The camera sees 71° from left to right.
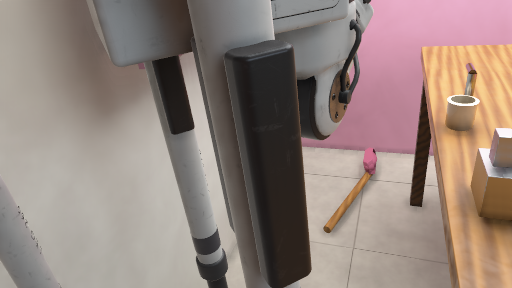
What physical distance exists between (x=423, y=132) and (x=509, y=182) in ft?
3.981

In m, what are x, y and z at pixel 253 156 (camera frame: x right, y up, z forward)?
(-0.001, -0.007, 0.206)

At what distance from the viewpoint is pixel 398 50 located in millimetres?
2135

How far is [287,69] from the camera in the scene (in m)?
0.190

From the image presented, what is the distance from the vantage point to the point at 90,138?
0.908 meters

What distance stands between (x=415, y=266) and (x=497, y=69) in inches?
35.12

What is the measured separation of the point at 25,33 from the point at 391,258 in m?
1.630

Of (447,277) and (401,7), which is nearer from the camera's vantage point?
(447,277)

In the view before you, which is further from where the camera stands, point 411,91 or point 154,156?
point 411,91

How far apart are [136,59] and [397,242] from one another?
69.70 inches

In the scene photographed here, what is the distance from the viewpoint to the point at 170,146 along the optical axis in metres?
0.548

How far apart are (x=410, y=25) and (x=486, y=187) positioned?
168.4 cm

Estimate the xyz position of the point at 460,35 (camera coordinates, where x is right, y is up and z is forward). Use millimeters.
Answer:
(1135, 602, 1991)

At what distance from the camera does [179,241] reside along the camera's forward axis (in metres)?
1.341

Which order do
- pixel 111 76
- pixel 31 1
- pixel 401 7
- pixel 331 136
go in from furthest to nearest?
pixel 331 136, pixel 401 7, pixel 111 76, pixel 31 1

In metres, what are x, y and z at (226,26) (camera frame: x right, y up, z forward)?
(-0.016, 0.063, 0.193)

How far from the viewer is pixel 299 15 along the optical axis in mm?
288

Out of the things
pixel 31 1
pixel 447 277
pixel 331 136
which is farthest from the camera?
pixel 331 136

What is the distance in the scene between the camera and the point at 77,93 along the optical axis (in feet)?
2.827

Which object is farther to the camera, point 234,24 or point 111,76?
point 111,76

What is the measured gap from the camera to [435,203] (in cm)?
196.4

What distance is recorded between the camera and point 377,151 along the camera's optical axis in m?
2.497

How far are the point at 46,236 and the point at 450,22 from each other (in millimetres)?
2126
